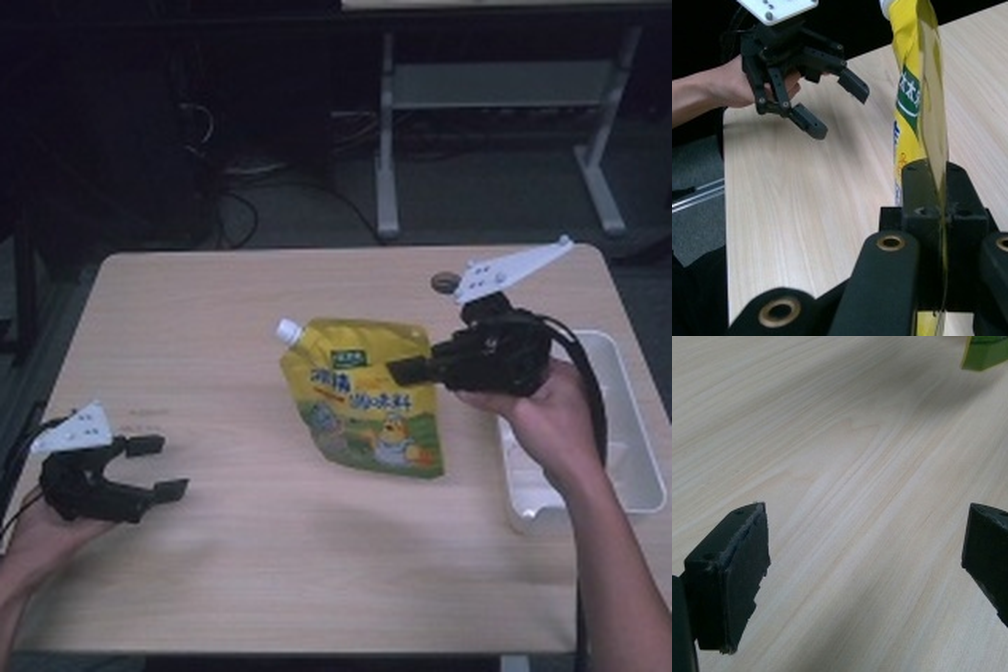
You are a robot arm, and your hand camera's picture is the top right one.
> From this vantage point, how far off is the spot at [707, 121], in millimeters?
1357 millimeters.
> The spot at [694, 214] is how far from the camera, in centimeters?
140.0 centimeters.
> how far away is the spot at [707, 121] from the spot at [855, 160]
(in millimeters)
1071 millimeters.
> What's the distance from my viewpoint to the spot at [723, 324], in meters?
0.448 meters.
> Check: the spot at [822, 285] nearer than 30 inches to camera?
Yes.
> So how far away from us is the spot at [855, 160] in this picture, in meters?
0.422 meters.
